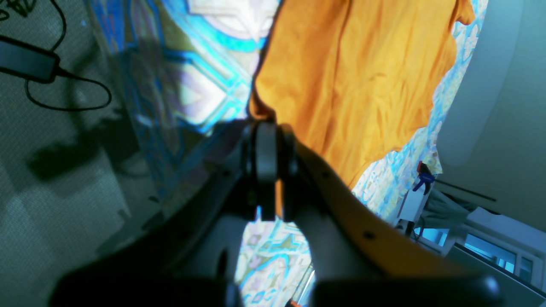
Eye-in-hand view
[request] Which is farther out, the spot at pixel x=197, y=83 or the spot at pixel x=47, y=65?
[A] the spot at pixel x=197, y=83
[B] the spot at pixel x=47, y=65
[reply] B
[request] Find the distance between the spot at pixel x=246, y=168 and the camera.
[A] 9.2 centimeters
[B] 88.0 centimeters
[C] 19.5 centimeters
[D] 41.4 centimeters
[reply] A
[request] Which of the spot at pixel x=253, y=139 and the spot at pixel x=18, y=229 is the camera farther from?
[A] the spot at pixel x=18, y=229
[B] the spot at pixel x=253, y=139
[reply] A
